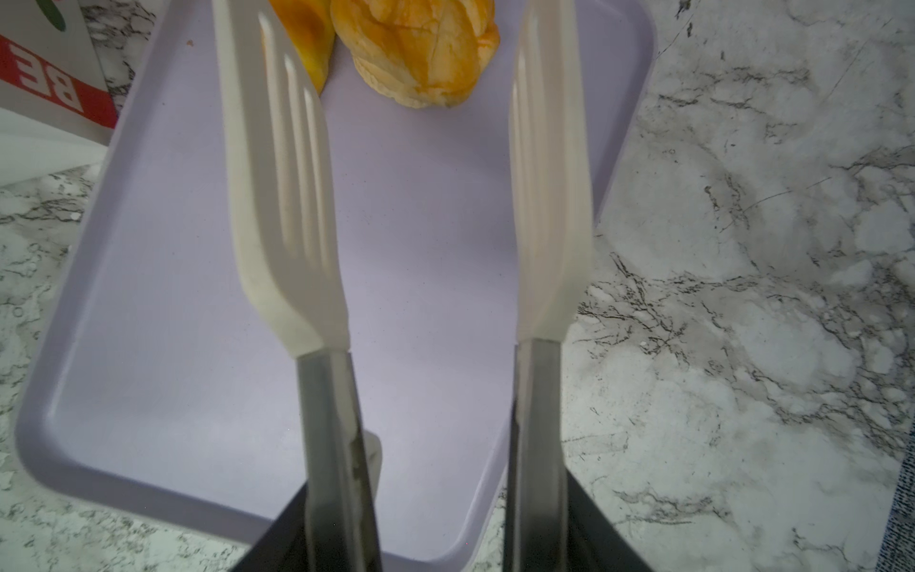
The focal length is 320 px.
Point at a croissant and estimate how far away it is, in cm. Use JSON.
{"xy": [424, 46], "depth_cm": 15.9}
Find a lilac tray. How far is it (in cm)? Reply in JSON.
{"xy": [157, 422], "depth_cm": 18.7}
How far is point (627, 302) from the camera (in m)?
0.225
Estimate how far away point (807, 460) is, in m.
0.251
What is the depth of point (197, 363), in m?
0.188
